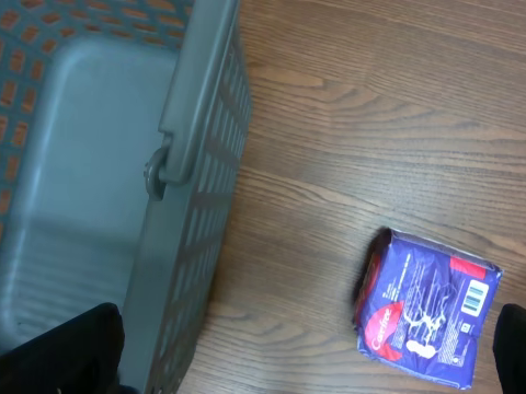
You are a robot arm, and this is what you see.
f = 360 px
<question>distance gripper fingertips→the purple packet, in cm?</question>
<answer>28.6 cm</answer>
